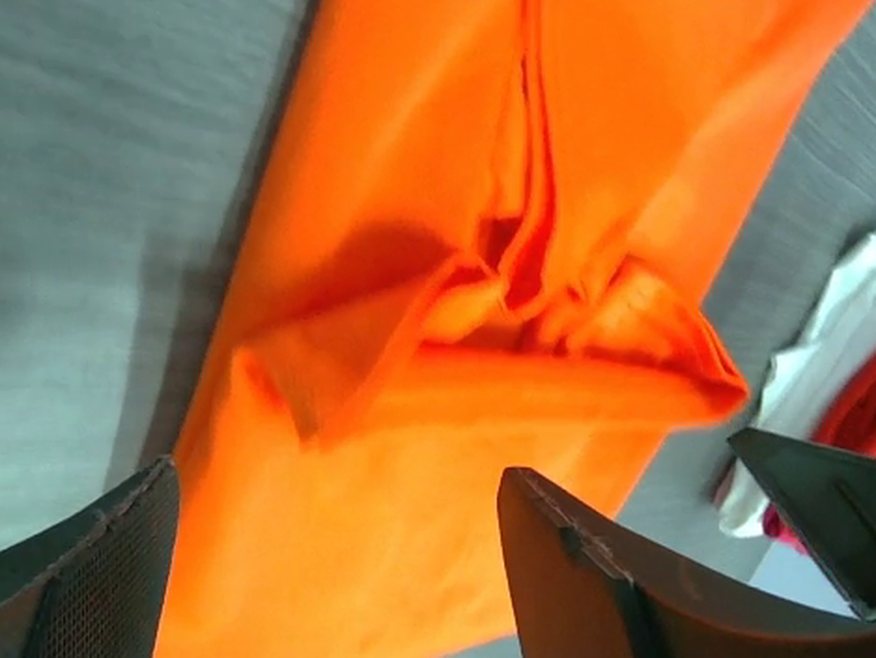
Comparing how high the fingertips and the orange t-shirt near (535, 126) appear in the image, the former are lower.
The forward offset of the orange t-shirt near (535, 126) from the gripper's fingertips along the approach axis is 11.1 centimeters.
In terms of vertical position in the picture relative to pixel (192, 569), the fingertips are further up.
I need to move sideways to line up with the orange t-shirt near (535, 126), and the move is 5.5 centimeters right.
